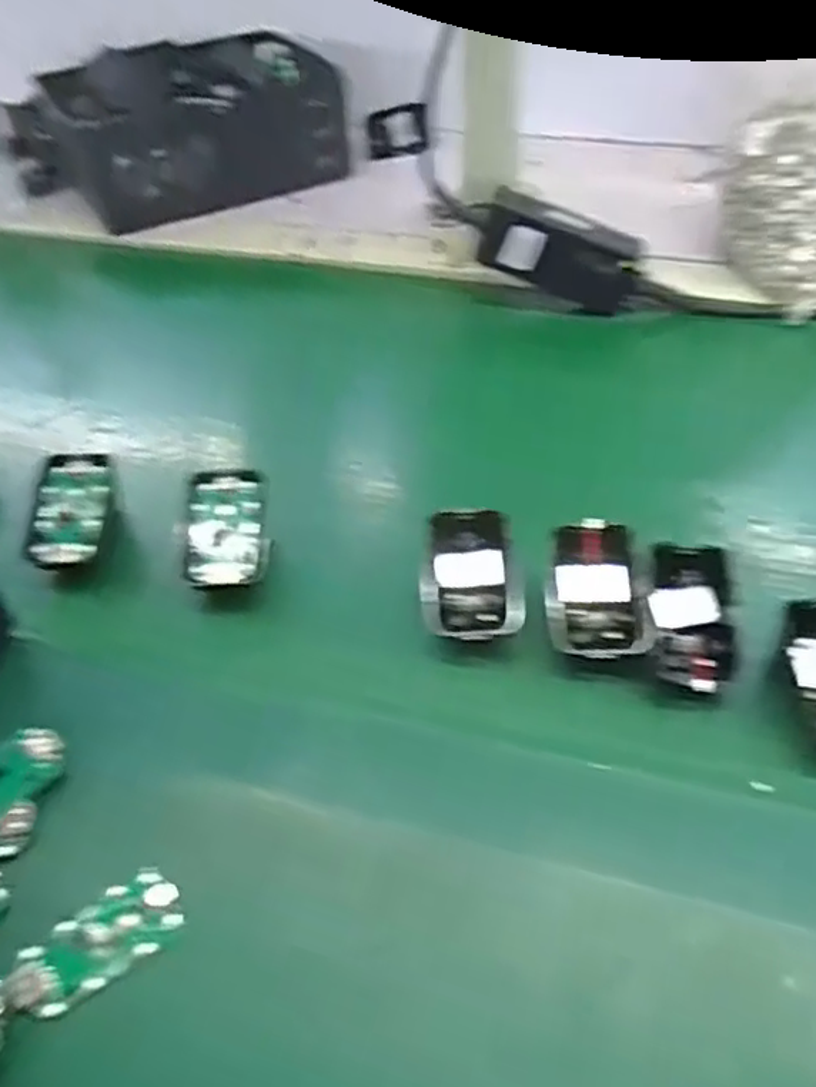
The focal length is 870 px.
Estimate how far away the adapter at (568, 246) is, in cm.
61.6
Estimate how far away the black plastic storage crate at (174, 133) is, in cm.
79.3
